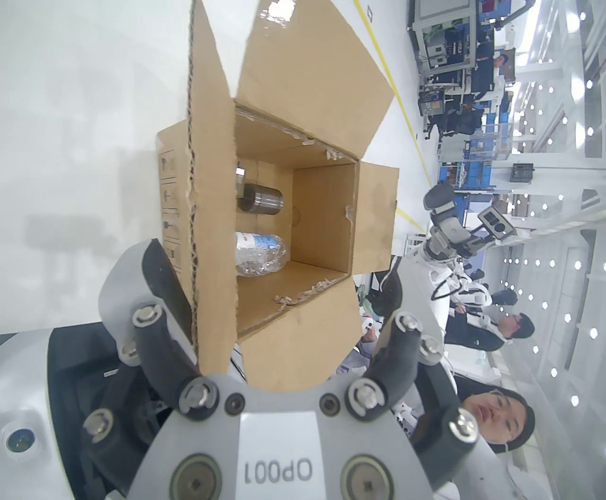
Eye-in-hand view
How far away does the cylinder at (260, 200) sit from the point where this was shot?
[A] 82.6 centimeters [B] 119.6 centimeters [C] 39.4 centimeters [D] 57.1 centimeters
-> C
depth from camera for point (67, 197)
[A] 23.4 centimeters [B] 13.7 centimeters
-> A
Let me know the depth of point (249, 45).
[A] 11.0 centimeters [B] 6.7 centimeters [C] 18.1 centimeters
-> C
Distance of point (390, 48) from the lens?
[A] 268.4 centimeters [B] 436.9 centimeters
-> A
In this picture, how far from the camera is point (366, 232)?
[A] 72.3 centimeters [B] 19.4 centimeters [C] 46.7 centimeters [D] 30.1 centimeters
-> C
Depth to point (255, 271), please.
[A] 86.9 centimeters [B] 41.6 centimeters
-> B
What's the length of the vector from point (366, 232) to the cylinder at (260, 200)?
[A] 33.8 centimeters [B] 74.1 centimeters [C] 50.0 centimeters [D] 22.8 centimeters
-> D
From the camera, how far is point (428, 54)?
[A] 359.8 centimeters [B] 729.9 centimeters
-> A
